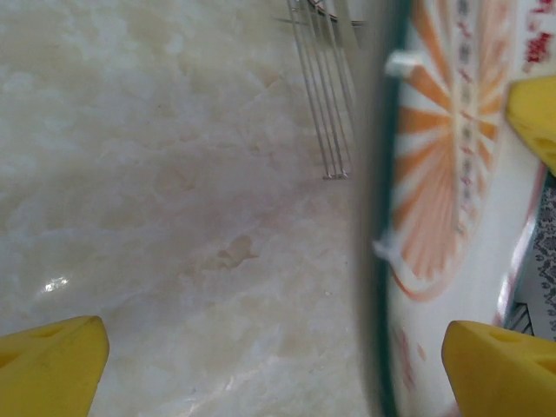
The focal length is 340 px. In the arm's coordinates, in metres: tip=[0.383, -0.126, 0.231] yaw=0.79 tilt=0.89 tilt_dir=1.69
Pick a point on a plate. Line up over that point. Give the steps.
Plate: at (460, 212)
Spot straight below the gripper: (106, 299)
Error right in the picture ≈ 0.083 m
Error up in the picture ≈ 0.043 m
Picture right, in the arm's axes = (cos(yaw), sin(yaw)) = (cos(0.79), sin(0.79)) = (0.704, 0.710)
Picture up, in the arm's axes = (-sin(yaw), cos(yaw)) = (-0.710, 0.704)
Move = error right * picture right + error up * picture up = 0.083 * (0.704, 0.710) + 0.043 * (-0.710, 0.704) = (0.028, 0.089) m
New position = tip + move = (0.383, -0.126) + (0.028, 0.089) = (0.411, -0.037) m
Distance to move = sqrt(0.028^2 + 0.089^2) = 0.093 m
Lined up to begin with (within 0.02 m)? 0.093 >= 0.02, so no
